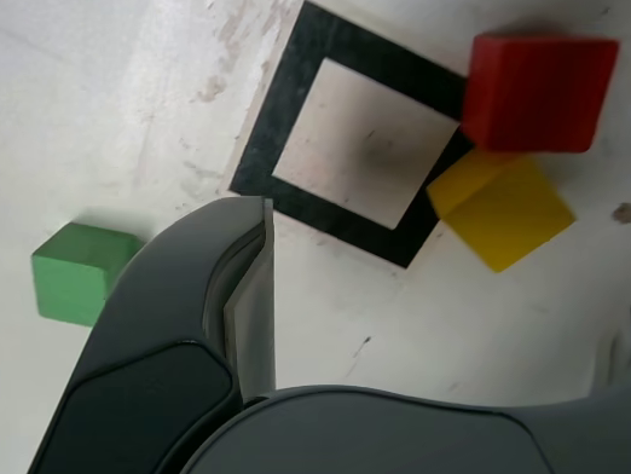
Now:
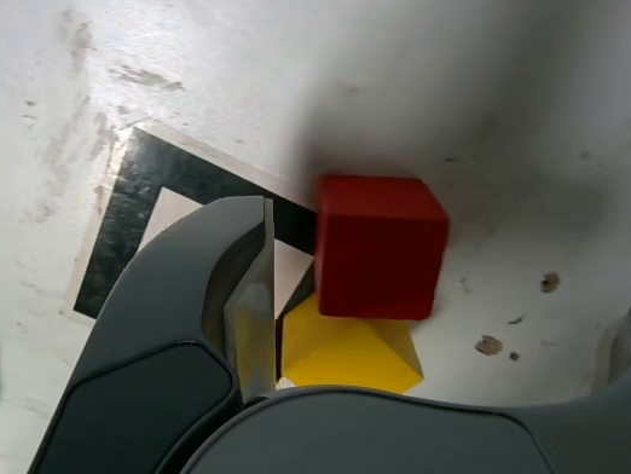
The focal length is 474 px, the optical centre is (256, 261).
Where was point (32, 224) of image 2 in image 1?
[200, 103]
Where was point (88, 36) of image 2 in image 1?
out of view
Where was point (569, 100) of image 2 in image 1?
out of view
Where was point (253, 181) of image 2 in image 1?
[408, 48]
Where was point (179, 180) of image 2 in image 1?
[341, 50]
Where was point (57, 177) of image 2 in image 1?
[229, 53]
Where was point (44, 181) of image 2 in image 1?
[217, 59]
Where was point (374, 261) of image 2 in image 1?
[542, 93]
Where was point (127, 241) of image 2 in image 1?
[286, 117]
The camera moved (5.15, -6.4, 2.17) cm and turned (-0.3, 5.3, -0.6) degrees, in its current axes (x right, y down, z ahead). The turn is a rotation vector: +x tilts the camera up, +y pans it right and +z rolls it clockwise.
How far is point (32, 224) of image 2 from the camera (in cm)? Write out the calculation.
Same point in image 1: (200, 103)
Lens distortion: small
Corrected for the turn = (200, 103) rotated by (0.3, -5.3, 0.6) degrees = (156, 97)
Disparity in y = 97 - 224 = -127 px
Pixels from centre = 97 - 261 = -164 px
Depth = (focal length * move down - pixels from centre * move ahead) / disparity = (474 * (-6.4) - (-164) * 2.17) / (-127) = (-3033.6 - (-355.88)) / (-127) = -2677.72 / (-127) = 21.1 cm
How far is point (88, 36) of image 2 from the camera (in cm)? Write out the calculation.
Same point in image 1: out of view, so can't triangulate
Depth ~ 17.1 cm
